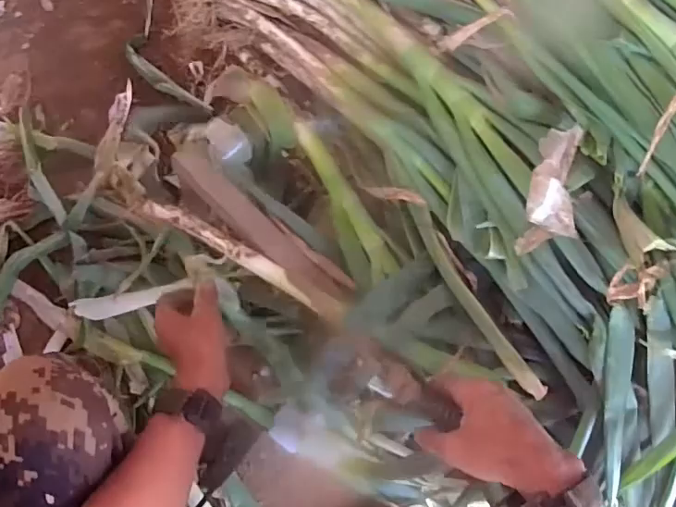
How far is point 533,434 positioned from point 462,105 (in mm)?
309

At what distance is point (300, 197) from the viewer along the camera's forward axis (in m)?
0.989

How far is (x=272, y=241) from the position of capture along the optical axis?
0.611 metres

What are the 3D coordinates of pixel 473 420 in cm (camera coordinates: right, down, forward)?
(10.9, 13.4, 43.4)

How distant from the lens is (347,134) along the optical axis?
65.9cm

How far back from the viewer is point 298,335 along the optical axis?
88.5 centimetres

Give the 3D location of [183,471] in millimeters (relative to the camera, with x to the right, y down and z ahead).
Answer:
(-127, 178, 429)

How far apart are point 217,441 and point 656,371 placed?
40.4 cm

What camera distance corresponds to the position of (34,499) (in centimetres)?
33.4

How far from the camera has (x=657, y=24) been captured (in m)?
0.409

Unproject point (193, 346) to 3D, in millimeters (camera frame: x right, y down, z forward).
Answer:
(-135, 86, 514)

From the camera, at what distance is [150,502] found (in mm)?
371

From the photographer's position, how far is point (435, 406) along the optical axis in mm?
454

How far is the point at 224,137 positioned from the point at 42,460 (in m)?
0.421

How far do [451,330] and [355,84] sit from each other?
0.941 feet

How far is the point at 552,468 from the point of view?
39.0 centimetres
